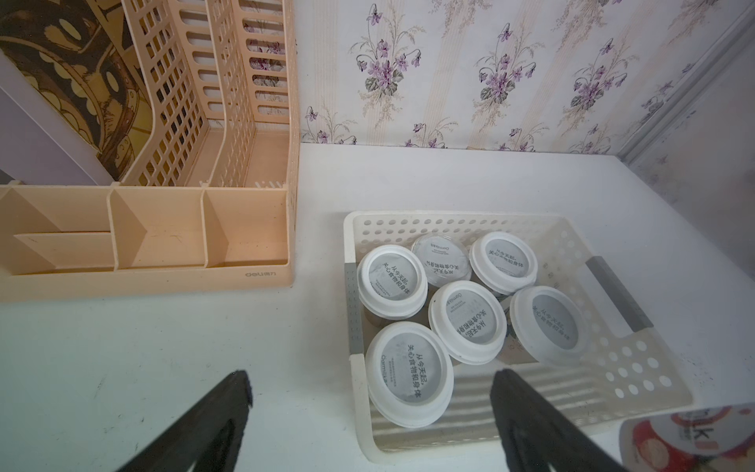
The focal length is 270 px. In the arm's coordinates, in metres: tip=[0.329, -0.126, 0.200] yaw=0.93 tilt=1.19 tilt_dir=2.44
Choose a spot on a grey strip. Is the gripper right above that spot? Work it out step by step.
Grey strip: pixel (622, 299)
Going straight down, the gripper lands at: (341, 441)
Offset right in the image ≈ 0.279 m
Offset up in the image ≈ 0.108 m
Image right, in the arm's axes = (cos(yaw), sin(yaw)) = (cos(0.93), sin(0.93)) = (0.598, 0.802)
Image up, in the arm's axes = (-sin(yaw), cos(yaw)) = (-0.802, 0.598)
Move = offset right × image right + offset up × image up = 0.279 × (0.598, 0.802) + 0.108 × (-0.802, 0.598) = (0.080, 0.288) m
New position = tip + move = (0.329, -0.126) + (0.080, 0.288) = (0.409, 0.162) m
Distance to move = √(0.080² + 0.288²) = 0.299 m
Lined up (within 0.02 m)? 0.299 ≥ 0.02, so no
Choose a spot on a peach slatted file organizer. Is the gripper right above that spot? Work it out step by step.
Peach slatted file organizer: pixel (192, 227)
Going straight down, the gripper lands at: (341, 441)
Offset right in the image ≈ -0.186 m
Offset up in the image ≈ 0.177 m
Image right, in the arm's axes = (cos(yaw), sin(yaw)) = (cos(0.93), sin(0.93)) = (0.598, 0.802)
Image up, in the arm's axes = (-sin(yaw), cos(yaw)) = (-0.802, 0.598)
Move = offset right × image right + offset up × image up = -0.186 × (0.598, 0.802) + 0.177 × (-0.802, 0.598) = (-0.253, -0.043) m
New position = tip + move = (0.329, -0.126) + (-0.253, -0.043) = (0.076, -0.169) m
Distance to move = √((-0.253)² + (-0.043)²) = 0.257 m
Lined up (within 0.02 m)? 0.257 ≥ 0.02, so no
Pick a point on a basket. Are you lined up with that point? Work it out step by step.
Basket: pixel (625, 382)
Going straight down, the gripper lands at: (341, 441)
Offset right in the image ≈ 0.284 m
Offset up in the image ≈ 0.046 m
Image right, in the arm's axes = (cos(yaw), sin(yaw)) = (cos(0.93), sin(0.93)) = (0.598, 0.802)
Image up, in the arm's axes = (-sin(yaw), cos(yaw)) = (-0.802, 0.598)
Move = offset right × image right + offset up × image up = 0.284 × (0.598, 0.802) + 0.046 × (-0.802, 0.598) = (0.133, 0.255) m
New position = tip + move = (0.329, -0.126) + (0.133, 0.255) = (0.462, 0.129) m
Distance to move = √(0.133² + 0.255²) = 0.288 m
Lined up (within 0.02 m)? 0.288 ≥ 0.02, so no
